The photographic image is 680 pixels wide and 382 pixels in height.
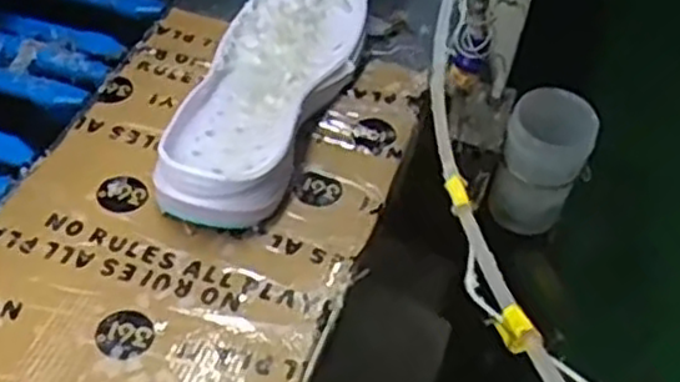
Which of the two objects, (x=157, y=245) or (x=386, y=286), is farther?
(x=386, y=286)

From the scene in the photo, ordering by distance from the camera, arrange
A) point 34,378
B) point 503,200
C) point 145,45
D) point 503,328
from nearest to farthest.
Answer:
point 503,328 → point 34,378 → point 145,45 → point 503,200

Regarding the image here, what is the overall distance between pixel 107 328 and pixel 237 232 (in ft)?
0.345

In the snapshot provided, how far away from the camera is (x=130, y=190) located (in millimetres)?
571

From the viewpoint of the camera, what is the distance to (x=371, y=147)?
628mm

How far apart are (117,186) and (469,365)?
0.748 meters

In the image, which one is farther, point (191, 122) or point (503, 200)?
point (503, 200)

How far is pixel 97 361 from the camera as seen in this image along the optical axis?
1.581ft

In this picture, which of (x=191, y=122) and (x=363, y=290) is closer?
(x=191, y=122)

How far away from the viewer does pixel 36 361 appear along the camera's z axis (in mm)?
478

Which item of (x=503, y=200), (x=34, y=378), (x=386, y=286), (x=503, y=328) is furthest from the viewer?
(x=386, y=286)

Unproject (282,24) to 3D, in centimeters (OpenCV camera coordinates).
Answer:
(-4.6, -13.5, 67.2)

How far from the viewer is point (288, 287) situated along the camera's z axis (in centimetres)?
52.8

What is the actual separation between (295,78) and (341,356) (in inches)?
25.48

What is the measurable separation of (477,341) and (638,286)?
1.006 m

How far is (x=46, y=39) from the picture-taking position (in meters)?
0.732

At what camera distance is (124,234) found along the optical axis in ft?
1.788

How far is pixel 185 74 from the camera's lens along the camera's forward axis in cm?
66.3

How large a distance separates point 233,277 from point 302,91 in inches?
6.48

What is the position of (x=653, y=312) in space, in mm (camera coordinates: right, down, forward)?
(747, 290, 2038)

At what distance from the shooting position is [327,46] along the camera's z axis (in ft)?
2.180

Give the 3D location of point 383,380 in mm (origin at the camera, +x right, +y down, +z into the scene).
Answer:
(62, 268, 1198)

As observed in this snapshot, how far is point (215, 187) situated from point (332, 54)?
18.5cm
